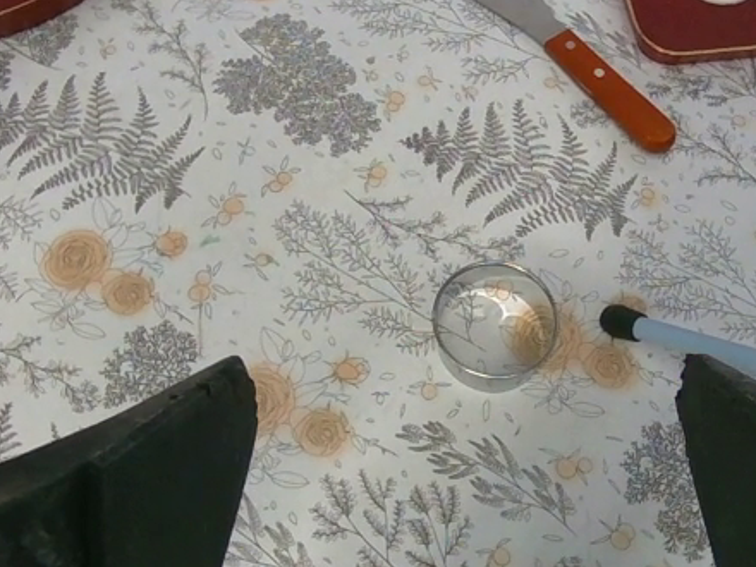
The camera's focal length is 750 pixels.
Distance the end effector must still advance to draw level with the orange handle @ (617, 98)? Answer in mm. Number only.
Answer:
333
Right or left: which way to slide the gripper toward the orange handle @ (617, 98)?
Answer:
right
